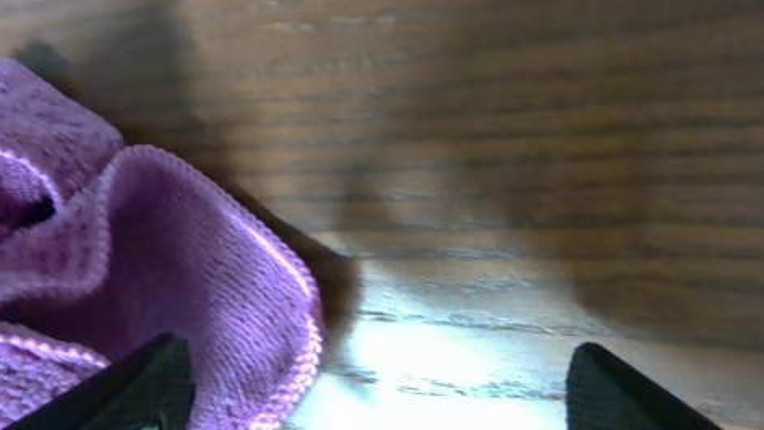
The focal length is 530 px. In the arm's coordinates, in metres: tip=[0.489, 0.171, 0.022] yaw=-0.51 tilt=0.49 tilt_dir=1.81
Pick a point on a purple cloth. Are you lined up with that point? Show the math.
Purple cloth: at (60, 247)
Where the gripper would land: (424, 325)
Gap right in the picture: about -0.074 m
Gap up in the picture: about 0.019 m
Picture right, in the arm's axes = (cos(yaw), sin(yaw)) = (cos(-0.51), sin(-0.51)) = (0.873, -0.488)
Picture up, in the arm's axes = (-sin(yaw), cos(yaw)) = (0.488, 0.873)
Move = gap right * picture right + gap up * picture up = -0.074 * (0.873, -0.488) + 0.019 * (0.488, 0.873) = (-0.055, 0.053) m
Goal = tip + move = (0.489, 0.171) + (-0.055, 0.053) = (0.434, 0.224) m
Length of the move = sqrt((-0.055)^2 + 0.053^2) = 0.076 m
Lined up (within 0.02 m)? 0.076 >= 0.02, so no
